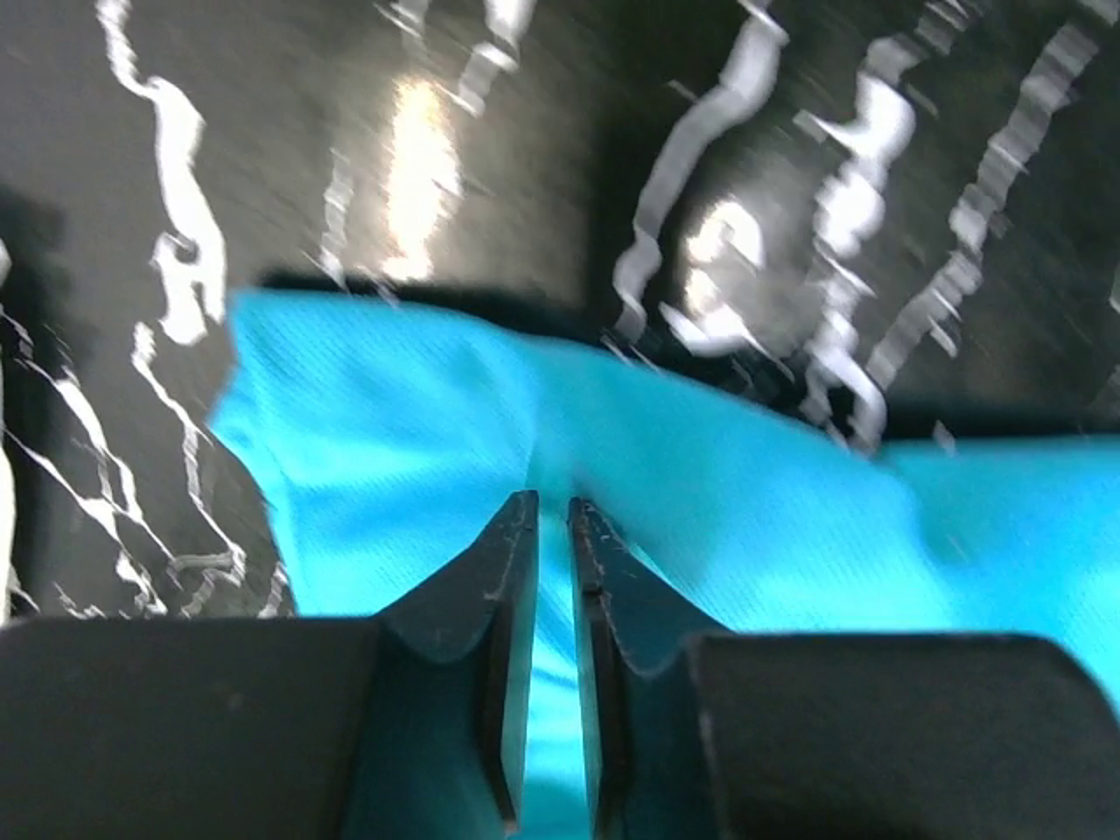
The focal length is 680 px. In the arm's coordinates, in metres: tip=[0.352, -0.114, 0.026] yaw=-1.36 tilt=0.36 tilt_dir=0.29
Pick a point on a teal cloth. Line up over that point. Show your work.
Teal cloth: pixel (387, 424)
Spot straight below the gripper: (553, 514)
Offset right in the image ~ -0.034 m
Offset up in the image ~ 0.021 m
Image right, in the arm's axes = (cos(yaw), sin(yaw)) = (cos(-1.36), sin(-1.36)) = (0.209, -0.978)
Image up, in the arm's axes = (-sin(yaw), cos(yaw)) = (0.978, 0.209)
Move = offset right * image right + offset up * image up = -0.034 * (0.209, -0.978) + 0.021 * (0.978, 0.209) = (0.013, 0.038) m
Target = tip + move = (0.352, -0.114) + (0.013, 0.038) = (0.365, -0.076) m
Distance to move = sqrt(0.013**2 + 0.038**2) = 0.040 m
Already lined up (within 0.02 m)? 0.040 >= 0.02, so no
